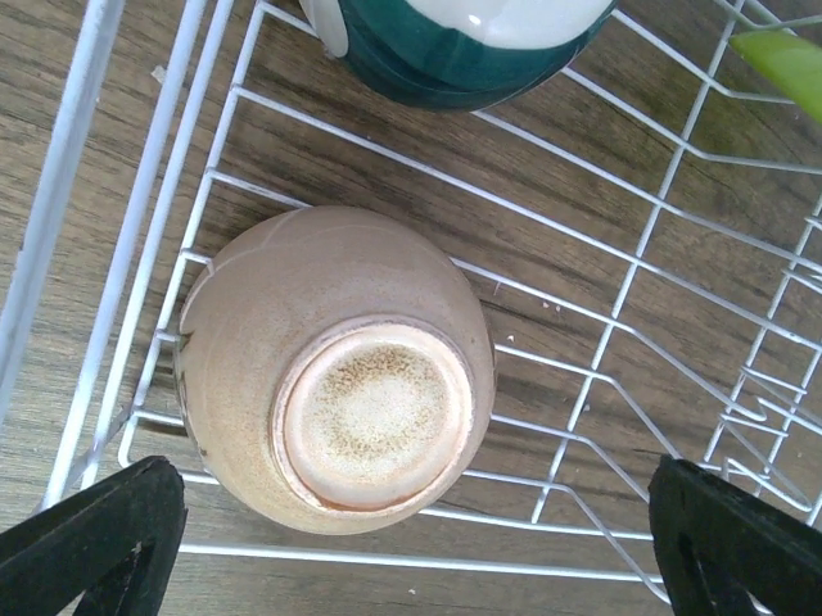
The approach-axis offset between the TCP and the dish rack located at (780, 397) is 19.6 centimeters.
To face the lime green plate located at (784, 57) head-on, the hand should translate 13.5 centimeters to the right and 7.8 centimeters up.
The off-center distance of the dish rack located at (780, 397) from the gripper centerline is 23.5 centimeters to the right.
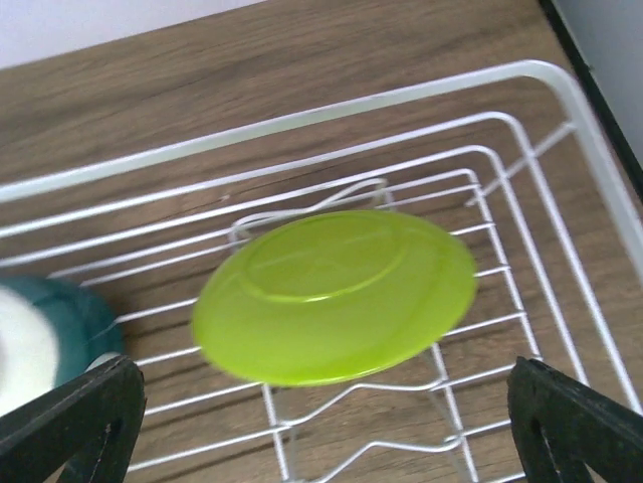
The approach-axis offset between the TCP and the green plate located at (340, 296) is 7.1 centimeters.
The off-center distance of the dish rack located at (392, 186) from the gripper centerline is 4.8 centimeters to the right.
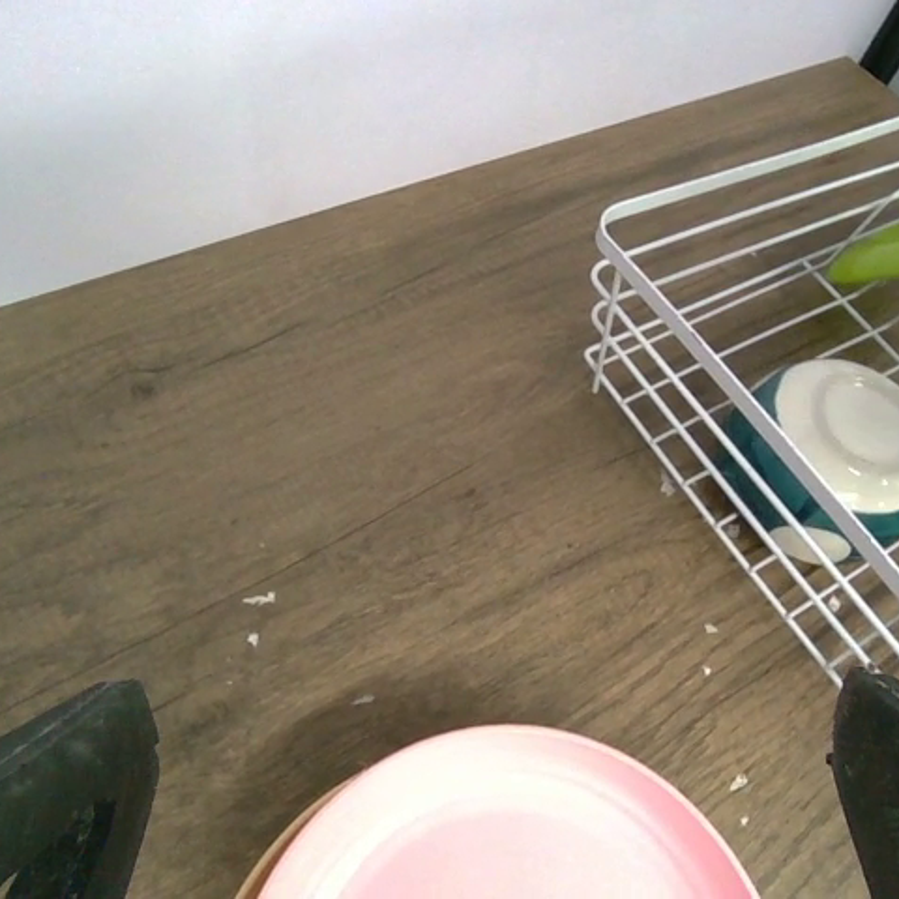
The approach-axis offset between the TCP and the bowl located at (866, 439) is 26.3 centimeters.
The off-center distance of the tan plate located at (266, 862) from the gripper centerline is 8.4 centimeters to the left.
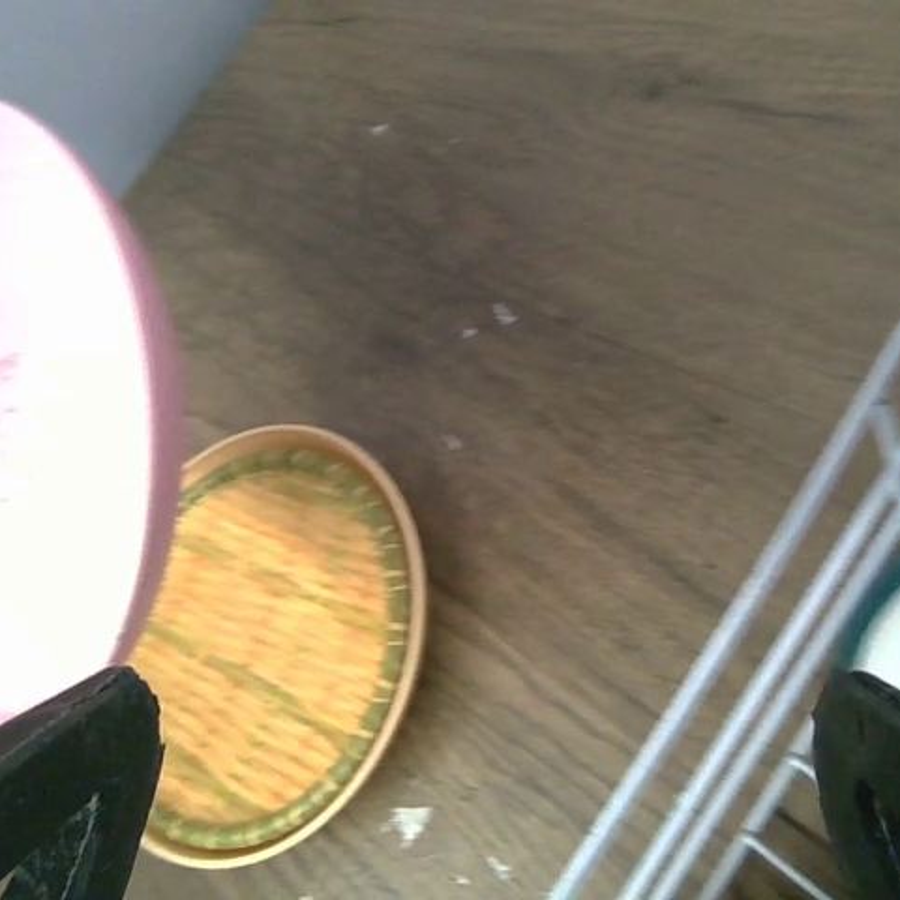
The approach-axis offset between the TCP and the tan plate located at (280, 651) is 19.4 centimeters.
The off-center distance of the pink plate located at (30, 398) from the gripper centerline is 14.0 centimeters to the left.
